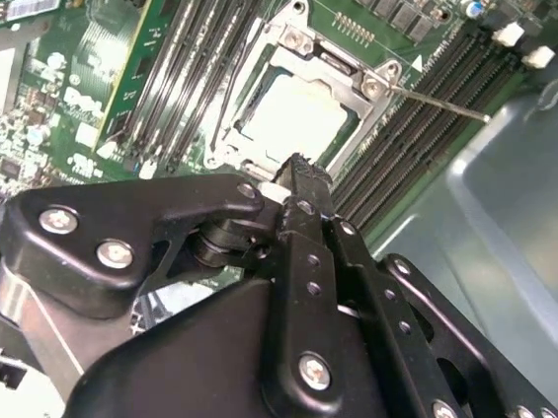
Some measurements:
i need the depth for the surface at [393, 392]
71 mm
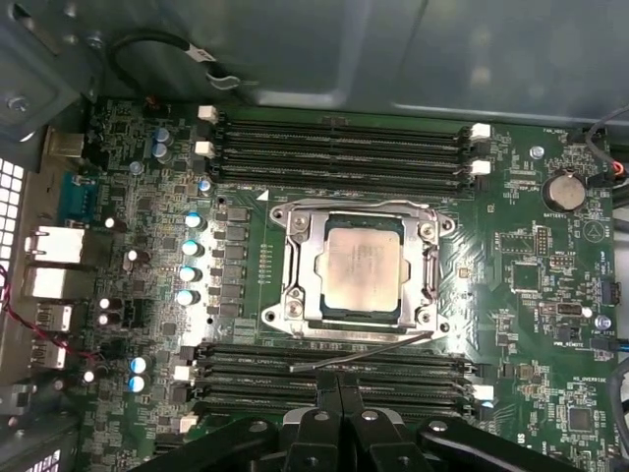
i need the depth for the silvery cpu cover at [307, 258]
207 mm
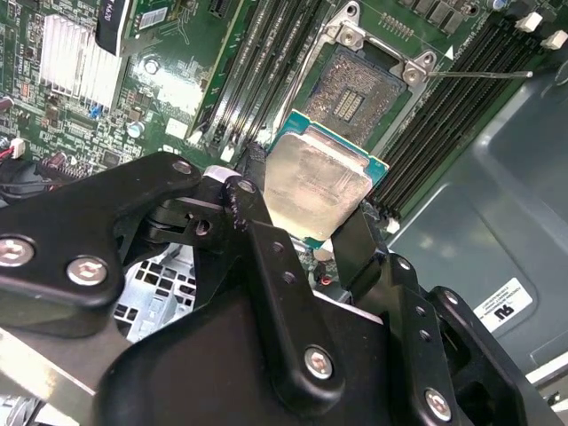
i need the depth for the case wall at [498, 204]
205 mm
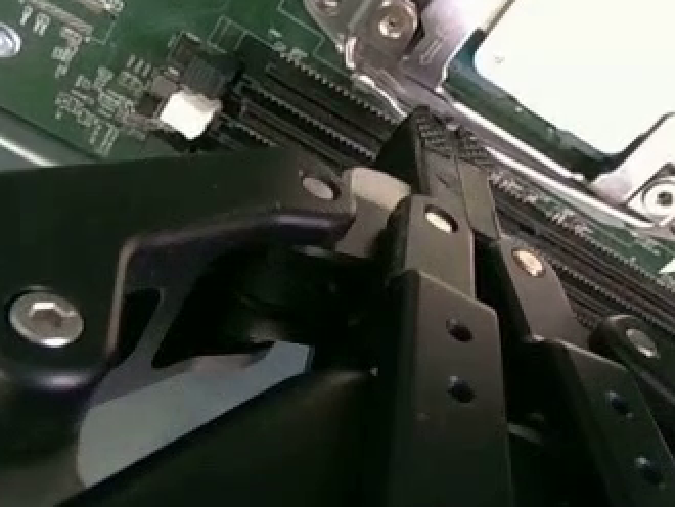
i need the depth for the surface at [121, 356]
94 mm
